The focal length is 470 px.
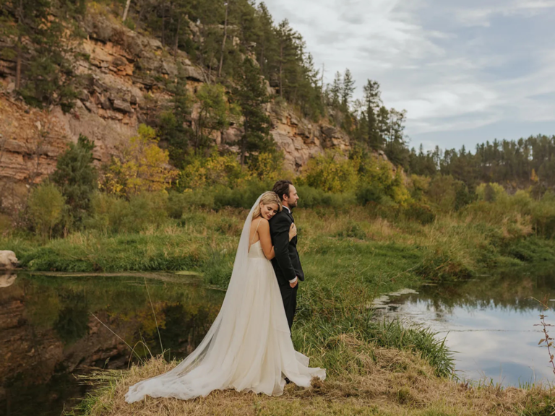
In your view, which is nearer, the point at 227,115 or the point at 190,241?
the point at 190,241

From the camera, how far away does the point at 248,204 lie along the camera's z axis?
74.5 ft

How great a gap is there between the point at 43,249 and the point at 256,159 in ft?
88.2

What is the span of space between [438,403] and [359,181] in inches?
1354

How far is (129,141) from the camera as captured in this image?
31.1 m

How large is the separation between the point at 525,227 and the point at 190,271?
49.4 ft

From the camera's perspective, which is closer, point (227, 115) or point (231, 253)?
point (231, 253)

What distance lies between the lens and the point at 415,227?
18.3m

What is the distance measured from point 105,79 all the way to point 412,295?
30176mm

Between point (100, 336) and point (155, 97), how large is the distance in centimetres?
3294

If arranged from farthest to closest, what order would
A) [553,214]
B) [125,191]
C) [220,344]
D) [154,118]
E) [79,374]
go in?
[154,118], [125,191], [553,214], [79,374], [220,344]

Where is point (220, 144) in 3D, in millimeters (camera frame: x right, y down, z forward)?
(-4999, -5636, 41188)

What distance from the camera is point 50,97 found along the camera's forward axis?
27.2 meters

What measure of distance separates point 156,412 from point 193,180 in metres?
28.5

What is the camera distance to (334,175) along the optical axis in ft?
113

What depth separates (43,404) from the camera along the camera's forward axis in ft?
15.9

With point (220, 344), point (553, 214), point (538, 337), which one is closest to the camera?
point (220, 344)

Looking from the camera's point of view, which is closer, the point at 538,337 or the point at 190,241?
the point at 538,337

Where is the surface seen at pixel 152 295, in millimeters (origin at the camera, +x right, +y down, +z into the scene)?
(-2790, 1965, 10461)

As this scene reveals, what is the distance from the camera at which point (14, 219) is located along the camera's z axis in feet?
56.7

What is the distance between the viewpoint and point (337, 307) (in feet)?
23.3

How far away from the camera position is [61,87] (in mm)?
27391

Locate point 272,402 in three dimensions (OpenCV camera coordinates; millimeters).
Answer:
(-49, 1759, 4223)
